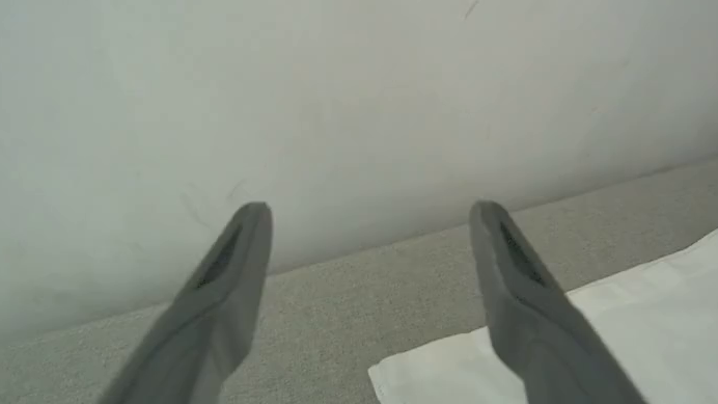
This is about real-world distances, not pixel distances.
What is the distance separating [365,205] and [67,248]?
9.69 inches

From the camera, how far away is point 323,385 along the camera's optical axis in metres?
0.310

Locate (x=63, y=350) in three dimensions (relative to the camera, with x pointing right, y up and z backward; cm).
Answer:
(-19.4, -9.7, -35.7)

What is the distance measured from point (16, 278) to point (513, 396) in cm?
40.6

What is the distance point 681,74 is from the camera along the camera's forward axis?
16.26 inches

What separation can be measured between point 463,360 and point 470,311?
38mm

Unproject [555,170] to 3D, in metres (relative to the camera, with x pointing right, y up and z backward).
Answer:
(0.189, 0.029, -0.480)

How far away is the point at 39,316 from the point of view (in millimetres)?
485

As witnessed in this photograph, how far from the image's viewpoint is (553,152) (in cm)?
45.8

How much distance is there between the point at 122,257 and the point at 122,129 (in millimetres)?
145

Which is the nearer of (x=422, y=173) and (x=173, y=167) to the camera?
(x=173, y=167)

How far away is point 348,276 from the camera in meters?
0.366

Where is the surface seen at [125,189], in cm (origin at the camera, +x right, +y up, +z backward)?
(-17.5, 1.0, -39.4)

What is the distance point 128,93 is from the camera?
32.7 centimetres

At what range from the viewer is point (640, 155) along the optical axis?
19.28 inches

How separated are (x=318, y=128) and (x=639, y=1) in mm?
255

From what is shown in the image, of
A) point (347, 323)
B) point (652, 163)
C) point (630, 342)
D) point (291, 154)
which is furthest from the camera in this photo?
point (652, 163)

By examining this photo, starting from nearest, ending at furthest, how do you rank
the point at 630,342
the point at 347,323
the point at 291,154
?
1. the point at 630,342
2. the point at 347,323
3. the point at 291,154

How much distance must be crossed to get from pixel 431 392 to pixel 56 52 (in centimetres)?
28.9

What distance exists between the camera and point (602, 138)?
458mm

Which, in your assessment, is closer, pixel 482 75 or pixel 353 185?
pixel 482 75

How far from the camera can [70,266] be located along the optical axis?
44.8cm

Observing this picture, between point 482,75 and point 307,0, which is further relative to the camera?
point 482,75
